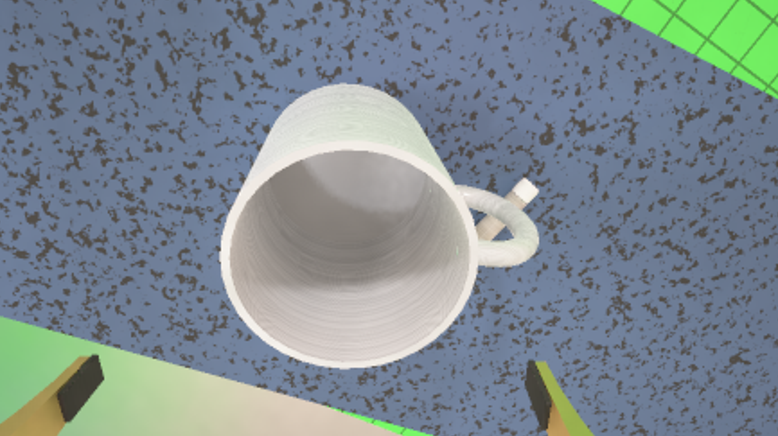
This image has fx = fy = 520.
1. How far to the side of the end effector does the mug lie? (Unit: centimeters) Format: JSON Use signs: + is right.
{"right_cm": 0.2}
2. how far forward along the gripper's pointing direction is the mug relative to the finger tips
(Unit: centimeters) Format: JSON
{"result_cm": 15.3}
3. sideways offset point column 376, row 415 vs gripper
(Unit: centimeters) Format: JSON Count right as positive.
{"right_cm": 1.3}
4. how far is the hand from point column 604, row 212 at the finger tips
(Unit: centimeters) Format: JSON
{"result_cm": 22.0}
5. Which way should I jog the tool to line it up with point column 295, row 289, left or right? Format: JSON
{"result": "left"}
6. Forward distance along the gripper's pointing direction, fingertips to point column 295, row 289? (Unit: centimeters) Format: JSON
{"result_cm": 8.9}
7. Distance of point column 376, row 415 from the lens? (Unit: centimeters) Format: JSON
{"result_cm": 34.6}
